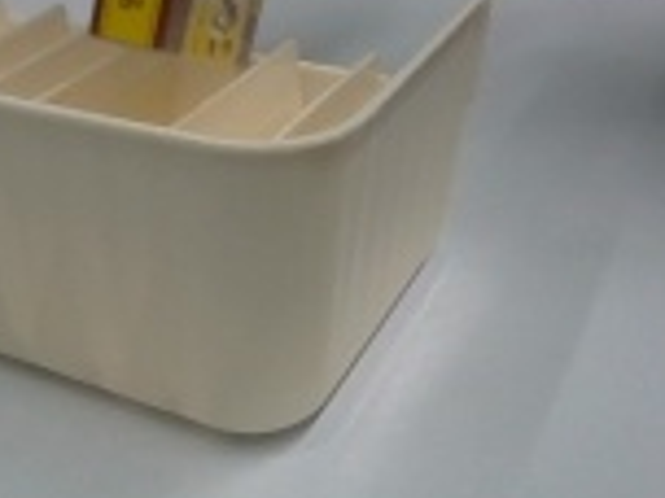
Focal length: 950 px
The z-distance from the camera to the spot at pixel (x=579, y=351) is 288 mm.
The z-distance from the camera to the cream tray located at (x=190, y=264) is 214 mm.
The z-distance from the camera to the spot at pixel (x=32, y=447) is 245 mm.
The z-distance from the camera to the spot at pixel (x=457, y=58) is 264 mm.
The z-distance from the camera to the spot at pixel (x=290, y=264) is 213 mm.
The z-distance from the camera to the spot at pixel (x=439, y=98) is 261 mm.
